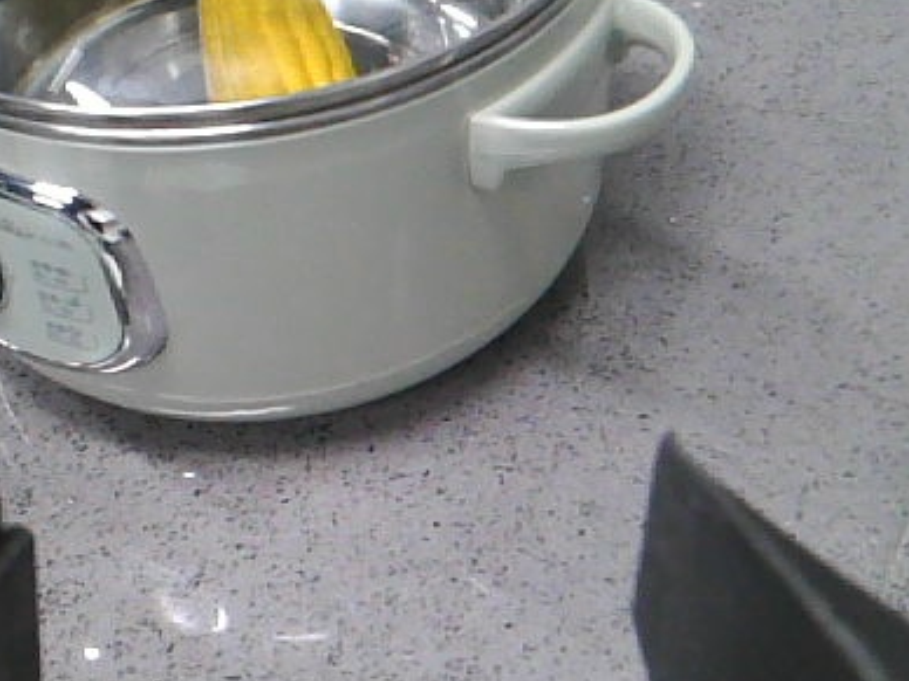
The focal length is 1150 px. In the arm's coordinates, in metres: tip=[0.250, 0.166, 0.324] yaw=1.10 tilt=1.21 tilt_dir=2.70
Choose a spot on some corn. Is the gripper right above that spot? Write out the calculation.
Corn: at (270, 19)
Spot straight below the gripper: below the picture
Error right in the picture ~ -0.025 m
Error up in the picture ~ 0.274 m
Picture right, in the arm's axes = (cos(yaw), sin(yaw)) = (cos(1.10), sin(1.10)) = (0.454, 0.891)
Picture up, in the arm's axes = (-sin(yaw), cos(yaw)) = (-0.891, 0.454)
Move = error right * picture right + error up * picture up = -0.025 * (0.454, 0.891) + 0.274 * (-0.891, 0.454) = (-0.255, 0.102) m
New position = tip + move = (0.250, 0.166) + (-0.255, 0.102) = (-0.005, 0.268) m
Distance to move = sqrt((-0.255)**2 + 0.102**2) = 0.275 m
Lined up (within 0.02 m)? 0.275 >= 0.02, so no
